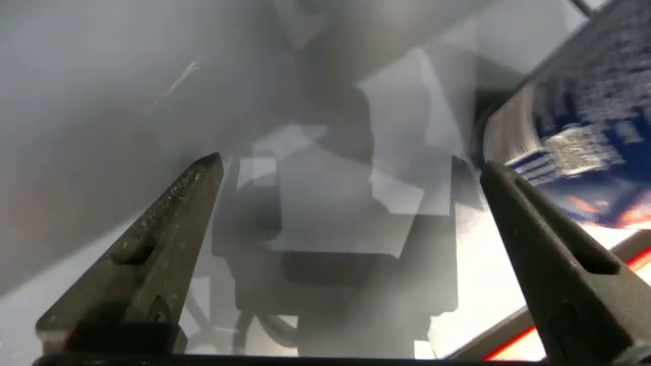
What's farther from the viewpoint: the spot at pixel column 594, row 176 or the spot at pixel column 479, row 263? Reply in plain English.
When the spot at pixel column 594, row 176 and the spot at pixel column 479, row 263 are compared by camera distance, the farther is the spot at pixel column 479, row 263.
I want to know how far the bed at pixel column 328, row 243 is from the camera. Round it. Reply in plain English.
I don't see any bed in this image.
Point to the blue can.
column 580, row 132
